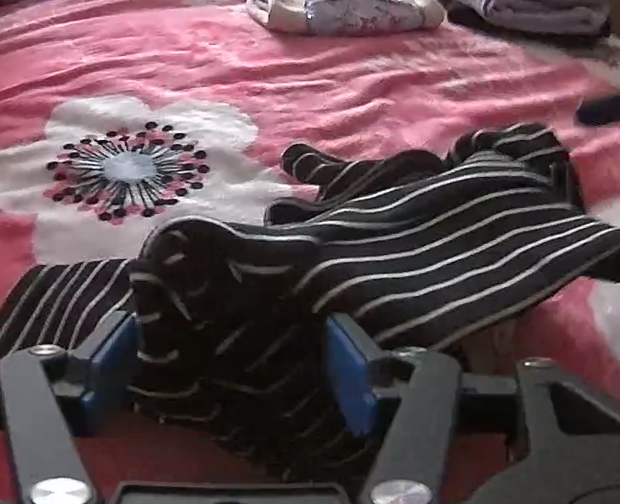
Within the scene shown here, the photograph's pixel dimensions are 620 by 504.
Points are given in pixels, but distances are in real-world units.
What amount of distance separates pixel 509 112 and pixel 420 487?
0.490 metres

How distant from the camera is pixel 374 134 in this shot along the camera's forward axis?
1.494ft

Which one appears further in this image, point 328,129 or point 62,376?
point 328,129

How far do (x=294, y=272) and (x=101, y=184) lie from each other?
28.7cm

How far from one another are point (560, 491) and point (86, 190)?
0.382 m

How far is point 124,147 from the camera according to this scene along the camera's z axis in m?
0.429

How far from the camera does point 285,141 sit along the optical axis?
442 millimetres

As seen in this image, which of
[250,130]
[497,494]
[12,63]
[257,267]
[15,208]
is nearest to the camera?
[497,494]

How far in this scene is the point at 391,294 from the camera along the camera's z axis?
0.159 meters

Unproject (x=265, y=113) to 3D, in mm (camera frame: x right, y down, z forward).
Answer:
(-37, -118, 478)

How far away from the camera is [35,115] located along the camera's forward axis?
0.461m

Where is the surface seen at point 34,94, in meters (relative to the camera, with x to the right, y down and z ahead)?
(-0.256, -0.145, 0.480)

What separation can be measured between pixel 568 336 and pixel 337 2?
0.467 m

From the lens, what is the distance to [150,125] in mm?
455

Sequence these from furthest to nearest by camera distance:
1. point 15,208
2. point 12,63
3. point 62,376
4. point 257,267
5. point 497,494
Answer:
1. point 12,63
2. point 15,208
3. point 257,267
4. point 62,376
5. point 497,494

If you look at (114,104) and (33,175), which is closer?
(33,175)

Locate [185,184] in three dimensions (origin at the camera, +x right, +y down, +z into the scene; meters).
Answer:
(-0.088, -0.048, 0.401)

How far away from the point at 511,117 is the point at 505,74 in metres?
0.091

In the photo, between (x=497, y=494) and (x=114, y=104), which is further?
(x=114, y=104)

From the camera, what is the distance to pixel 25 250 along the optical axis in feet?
1.106

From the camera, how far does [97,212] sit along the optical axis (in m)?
0.370

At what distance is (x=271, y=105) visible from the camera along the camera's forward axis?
1.595 ft

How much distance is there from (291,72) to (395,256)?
40.6 centimetres
